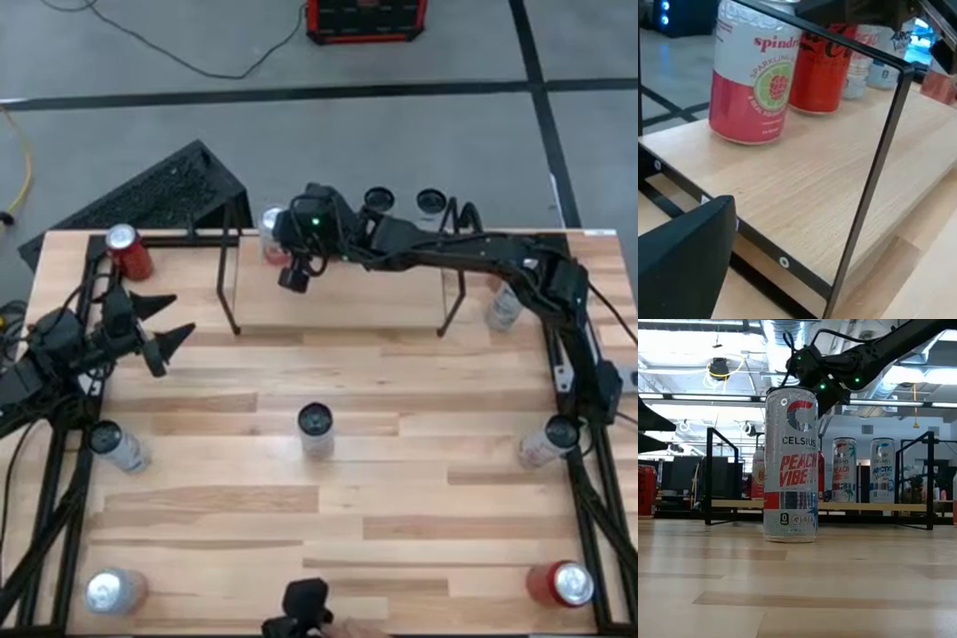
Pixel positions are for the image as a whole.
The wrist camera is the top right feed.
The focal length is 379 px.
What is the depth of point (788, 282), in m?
0.26
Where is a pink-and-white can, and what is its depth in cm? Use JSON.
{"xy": [754, 71], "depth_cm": 29.0}
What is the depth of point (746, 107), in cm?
30.5
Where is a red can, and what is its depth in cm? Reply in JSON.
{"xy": [825, 65], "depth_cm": 38.4}
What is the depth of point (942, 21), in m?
0.27
